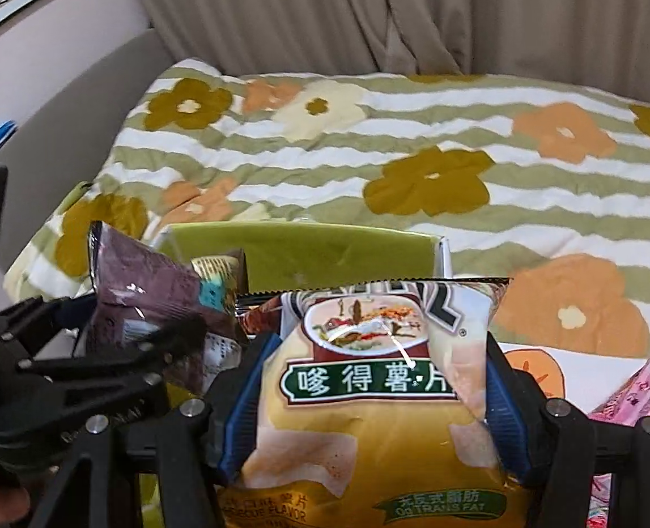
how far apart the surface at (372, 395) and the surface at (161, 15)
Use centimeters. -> 159.5
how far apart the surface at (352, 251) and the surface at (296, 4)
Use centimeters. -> 117.1
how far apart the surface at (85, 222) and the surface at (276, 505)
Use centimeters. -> 95.9
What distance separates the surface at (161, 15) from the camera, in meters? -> 1.049
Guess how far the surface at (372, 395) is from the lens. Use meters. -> 0.082
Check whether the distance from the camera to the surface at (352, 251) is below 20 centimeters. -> Nope.
